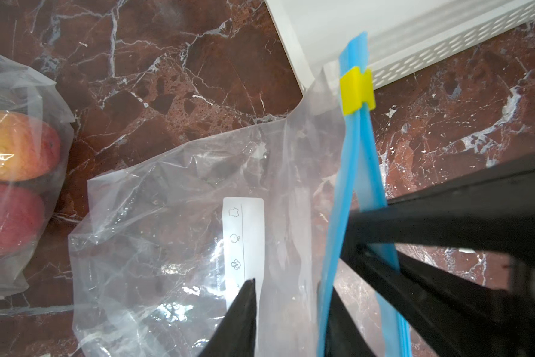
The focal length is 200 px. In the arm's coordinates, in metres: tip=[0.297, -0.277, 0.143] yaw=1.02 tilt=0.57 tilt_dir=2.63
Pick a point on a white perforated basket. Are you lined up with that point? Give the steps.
White perforated basket: pixel (419, 29)
Going straight down, the gripper lands at: (290, 235)
Error right in the image: about 0.152 m
Error up in the image: about 0.221 m
Image right, in the arm's axes = (cos(yaw), sin(yaw)) = (cos(1.02), sin(1.02)) = (0.523, 0.852)
Image up, in the arm's axes = (-sin(yaw), cos(yaw)) = (-0.852, 0.523)
Move = error right * image right + error up * image up = 0.152 * (0.523, 0.852) + 0.221 * (-0.852, 0.523) = (-0.109, 0.245) m
New position = tip + move = (0.297, -0.277) + (-0.109, 0.245) = (0.188, -0.032) m
Length of the move = sqrt((-0.109)^2 + 0.245^2) = 0.268 m
Lined up (within 0.02 m)? 0.268 >= 0.02, so no
